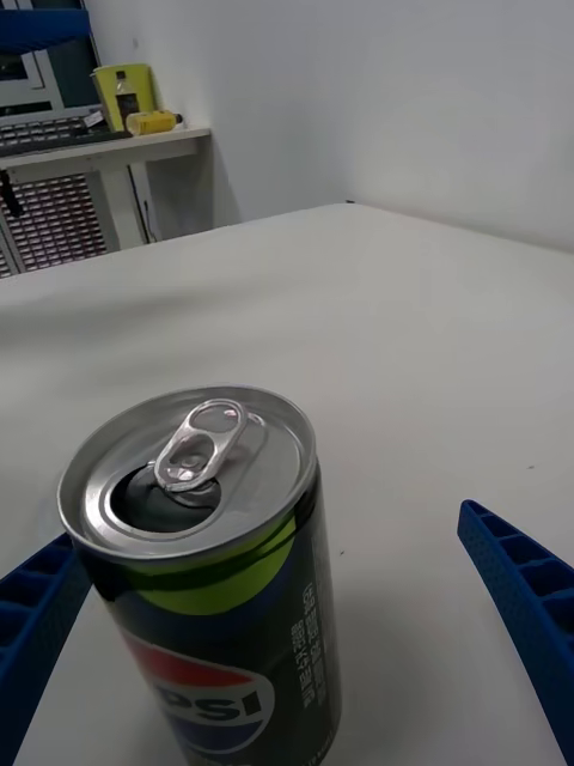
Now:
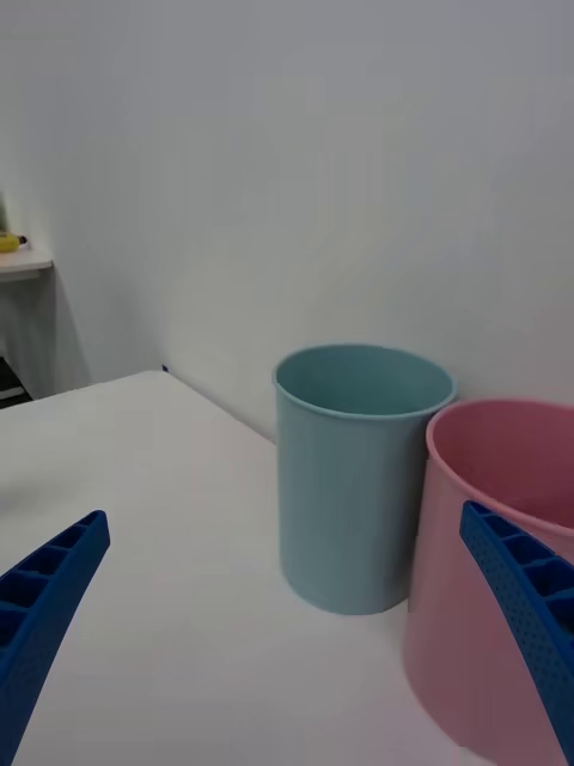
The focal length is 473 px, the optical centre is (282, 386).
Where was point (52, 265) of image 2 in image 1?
[209, 133]
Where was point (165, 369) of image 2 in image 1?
[351, 201]
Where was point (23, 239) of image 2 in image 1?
[179, 118]
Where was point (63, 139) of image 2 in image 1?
out of view
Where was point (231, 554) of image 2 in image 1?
[530, 346]
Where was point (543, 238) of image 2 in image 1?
out of view
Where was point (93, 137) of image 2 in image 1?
out of view
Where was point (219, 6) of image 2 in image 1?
out of view
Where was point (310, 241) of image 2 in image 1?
out of view
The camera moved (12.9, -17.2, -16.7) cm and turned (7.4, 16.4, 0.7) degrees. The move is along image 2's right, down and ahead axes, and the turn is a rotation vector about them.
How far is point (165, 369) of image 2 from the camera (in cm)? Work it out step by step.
Match in image 1: (351, 201)
Lens distortion: small
Corrected for the turn = (351, 201) rotated by (-7.4, -16.4, -0.7) degrees = (213, 269)
Disparity in y = 269 − 369 = -100 px
Pixels from centre = 269 − 386 = -117 px
Depth = (focal length × move down − pixels from centre × move ahead) ÷ disparity = (473 × (-17.2) − (-117) × (-16.7)) ÷ (-100) = (-8135.6 − 1953.9) ÷ (-100) = -10089.5 ÷ (-100) = 100.9 cm
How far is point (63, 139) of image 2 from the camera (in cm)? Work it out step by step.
Match in image 1: out of view, so can't triangulate
Estimated depth ≈ 113.2 cm
